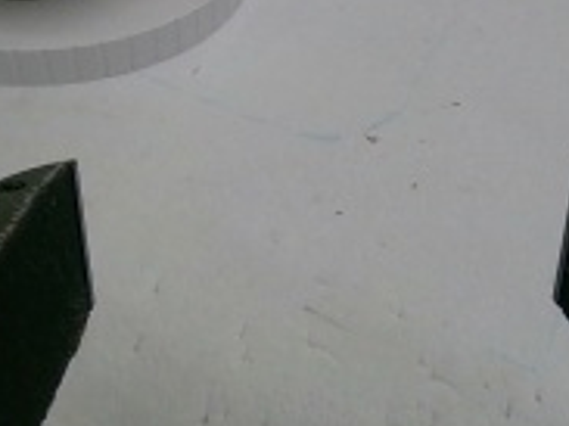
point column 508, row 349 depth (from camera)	18.3cm
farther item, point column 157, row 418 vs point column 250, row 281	Point column 250, row 281
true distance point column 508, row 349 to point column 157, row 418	9.5cm
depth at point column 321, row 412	16.7cm
